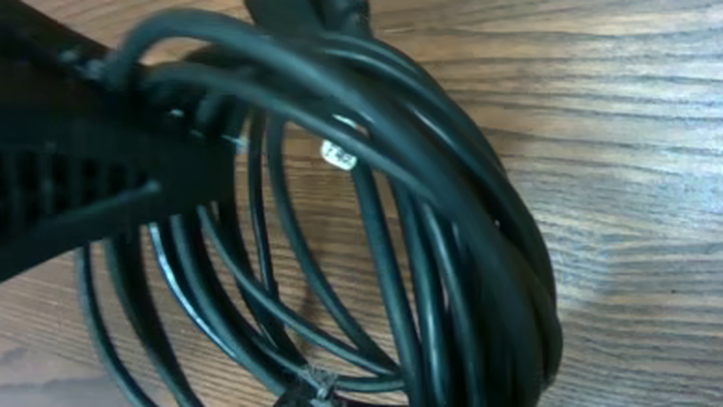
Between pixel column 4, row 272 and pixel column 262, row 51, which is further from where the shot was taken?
Pixel column 4, row 272.
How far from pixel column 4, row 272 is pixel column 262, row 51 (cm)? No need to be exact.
7 cm.
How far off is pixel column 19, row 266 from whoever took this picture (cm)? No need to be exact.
12 cm.
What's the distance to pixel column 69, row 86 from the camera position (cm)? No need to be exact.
11 cm.
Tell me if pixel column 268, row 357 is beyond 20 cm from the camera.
No.
